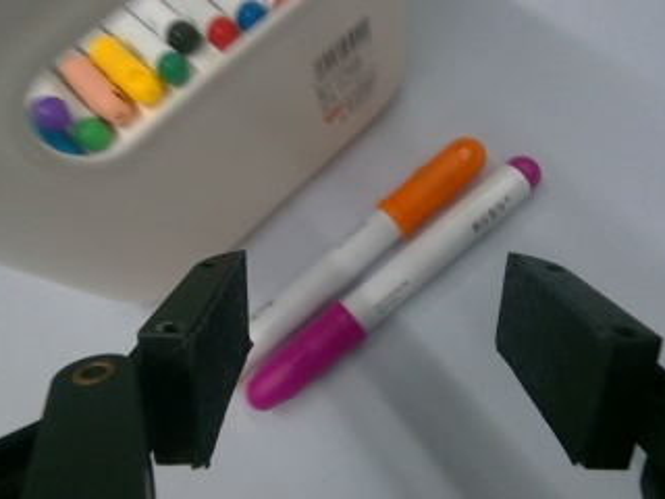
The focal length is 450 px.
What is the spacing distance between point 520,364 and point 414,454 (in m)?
0.078

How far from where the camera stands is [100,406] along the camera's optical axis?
2.32 inches

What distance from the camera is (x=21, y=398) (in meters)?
0.190

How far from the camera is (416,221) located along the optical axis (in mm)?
173

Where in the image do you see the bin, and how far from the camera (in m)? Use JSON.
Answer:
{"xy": [140, 177], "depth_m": 0.123}

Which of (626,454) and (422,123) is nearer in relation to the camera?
(626,454)

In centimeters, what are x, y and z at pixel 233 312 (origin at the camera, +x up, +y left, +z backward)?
(-1.3, 2.0, -9.2)

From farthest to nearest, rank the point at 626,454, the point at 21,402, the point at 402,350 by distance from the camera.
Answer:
the point at 21,402 → the point at 402,350 → the point at 626,454

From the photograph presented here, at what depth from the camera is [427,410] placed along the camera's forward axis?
0.159 metres

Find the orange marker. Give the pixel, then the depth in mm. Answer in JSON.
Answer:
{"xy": [379, 227], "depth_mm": 171}

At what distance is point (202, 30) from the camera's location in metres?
0.225

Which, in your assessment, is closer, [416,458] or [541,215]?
[416,458]

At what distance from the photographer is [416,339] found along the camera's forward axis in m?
0.168

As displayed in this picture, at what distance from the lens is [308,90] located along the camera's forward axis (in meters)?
0.146

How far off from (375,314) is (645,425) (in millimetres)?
98

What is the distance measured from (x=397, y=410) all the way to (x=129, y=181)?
0.381 feet

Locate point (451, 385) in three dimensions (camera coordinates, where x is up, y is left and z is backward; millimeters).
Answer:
(-48, -43, -160)

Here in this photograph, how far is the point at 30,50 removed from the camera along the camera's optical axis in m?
0.082

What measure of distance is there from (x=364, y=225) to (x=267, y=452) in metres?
0.091
